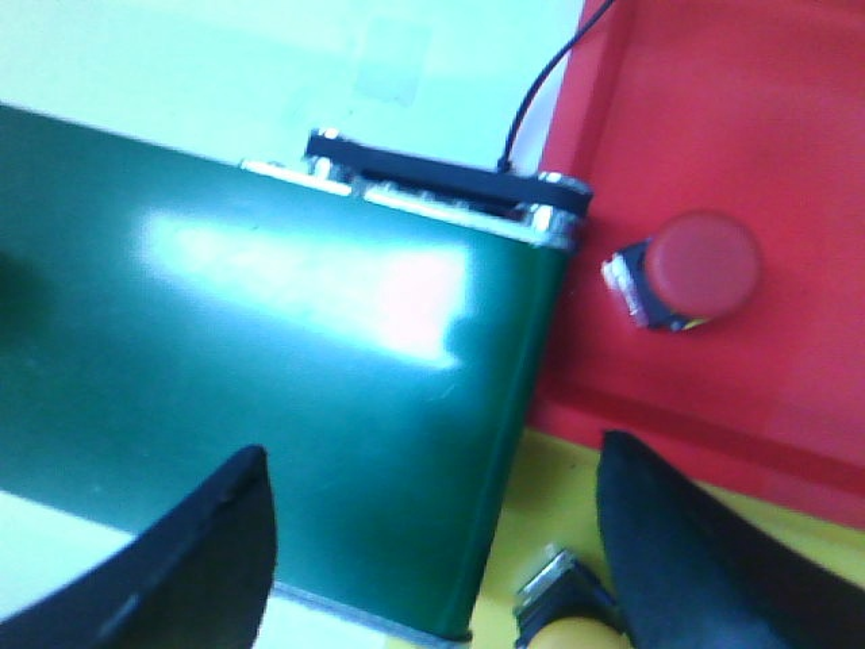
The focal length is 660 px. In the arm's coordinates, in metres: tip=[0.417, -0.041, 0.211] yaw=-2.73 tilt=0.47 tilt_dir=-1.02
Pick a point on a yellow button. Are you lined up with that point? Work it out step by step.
Yellow button: pixel (587, 629)
Going straight down, the gripper lands at: (466, 435)
Error right in the image ≈ 0.039 m
Error up in the image ≈ -0.065 m
Image right, in the arm's axes = (cos(yaw), sin(yaw)) = (cos(-2.73), sin(-2.73)) = (-0.916, -0.400)
Image up, in the arm's axes = (-sin(yaw), cos(yaw)) = (0.400, -0.916)
Move = error right × image right + error up × image up = 0.039 × (-0.916, -0.400) + (-0.065) × (0.400, -0.916) = (-0.062, 0.044) m
Goal = tip + move = (0.417, -0.041) + (-0.062, 0.044) = (0.355, 0.003) m
Distance to move = √((-0.062)² + 0.044²) = 0.076 m
Lined up (within 0.02 m)? 0.076 ≥ 0.02, so no
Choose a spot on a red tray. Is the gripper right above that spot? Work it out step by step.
Red tray: pixel (717, 104)
Going straight down, the gripper lands at: (466, 435)
Error right in the image ≈ 0.115 m
Error up in the image ≈ 0.142 m
Image right, in the arm's axes = (cos(yaw), sin(yaw)) = (cos(-2.73), sin(-2.73)) = (-0.916, -0.400)
Image up, in the arm's axes = (-sin(yaw), cos(yaw)) = (0.400, -0.916)
Move = error right × image right + error up × image up = 0.115 × (-0.916, -0.400) + 0.142 × (0.400, -0.916) = (-0.049, -0.176) m
Goal = tip + move = (0.417, -0.041) + (-0.049, -0.176) = (0.368, -0.217) m
Distance to move = √((-0.049)² + (-0.176)²) = 0.183 m
Lined up (within 0.02 m)? 0.183 ≥ 0.02, so no
